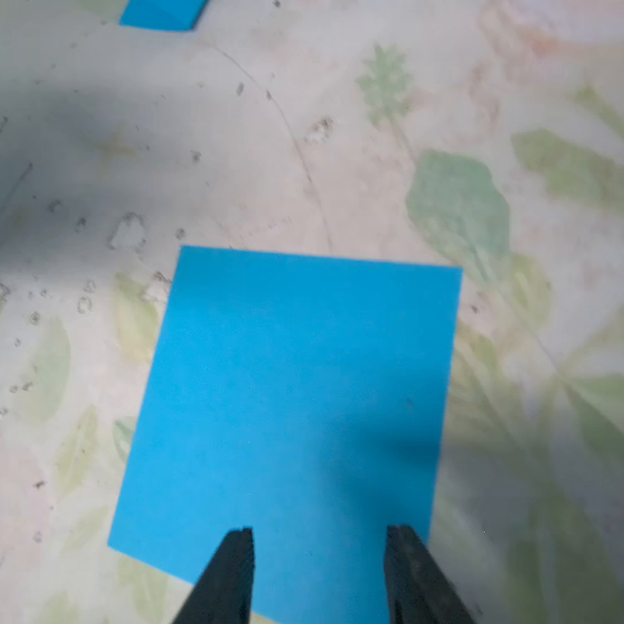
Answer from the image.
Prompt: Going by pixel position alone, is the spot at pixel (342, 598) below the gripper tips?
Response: Yep.

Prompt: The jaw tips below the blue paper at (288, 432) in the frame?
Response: Yep.

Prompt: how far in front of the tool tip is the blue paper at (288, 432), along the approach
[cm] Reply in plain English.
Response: To be level with the blue paper at (288, 432), the gripper must still advance 5 cm.

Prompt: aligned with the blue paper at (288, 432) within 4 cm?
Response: Yep.

